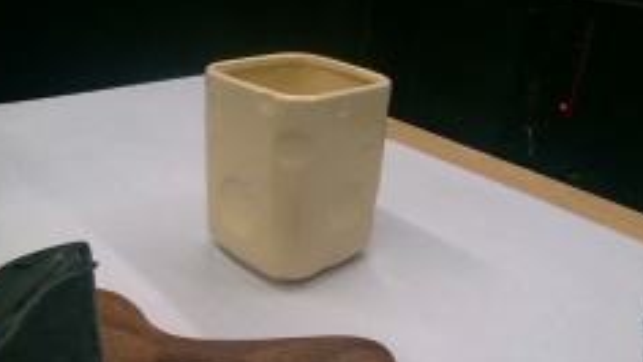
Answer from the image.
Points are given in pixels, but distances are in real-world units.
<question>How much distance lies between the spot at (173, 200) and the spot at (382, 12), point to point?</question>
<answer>That's roughly 1268 millimeters.</answer>
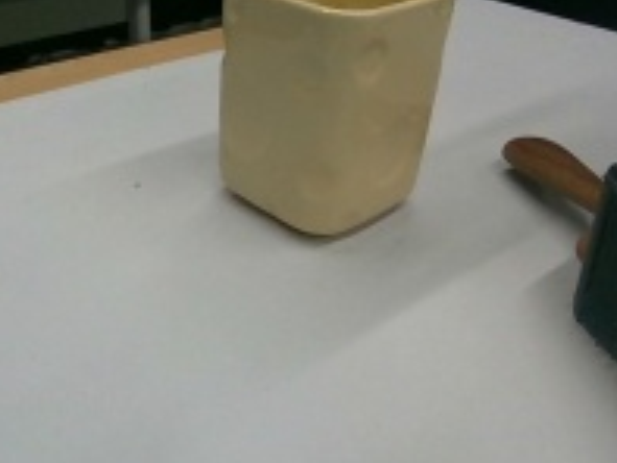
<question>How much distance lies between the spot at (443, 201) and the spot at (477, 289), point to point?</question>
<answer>That's roughly 73 millimeters.</answer>
